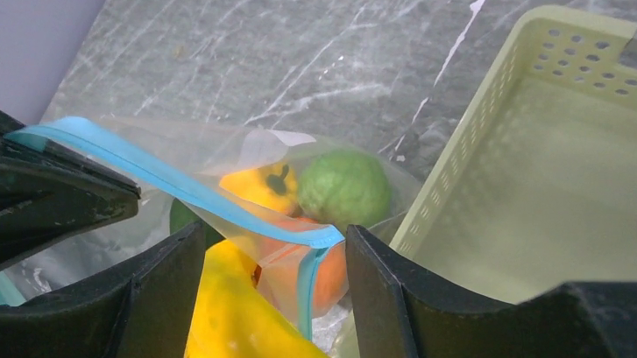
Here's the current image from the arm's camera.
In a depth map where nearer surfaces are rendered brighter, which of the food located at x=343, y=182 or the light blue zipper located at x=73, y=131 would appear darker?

the food

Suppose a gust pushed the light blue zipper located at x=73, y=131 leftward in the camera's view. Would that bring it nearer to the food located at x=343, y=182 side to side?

no

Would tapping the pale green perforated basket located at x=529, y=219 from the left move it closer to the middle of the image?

no

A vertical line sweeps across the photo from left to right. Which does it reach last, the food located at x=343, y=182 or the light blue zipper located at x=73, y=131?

the food

